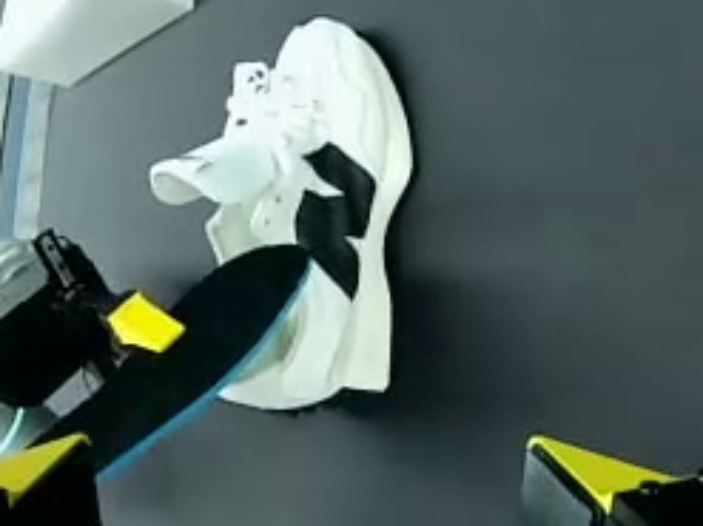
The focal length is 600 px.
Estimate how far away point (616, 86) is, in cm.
31.8
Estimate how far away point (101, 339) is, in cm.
38.4
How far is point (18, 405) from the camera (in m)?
0.360
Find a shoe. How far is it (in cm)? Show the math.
Location: (311, 157)
Endpoints: (250, 66), (359, 389)
Apparent size = √((359 − 250)² + (389 − 66)²) = 341 px
Physical size ≈ 24.8 cm
Distance from the camera = focal length × physical size / apparent size = 600 × 24.8 / 341 = 43.6 cm
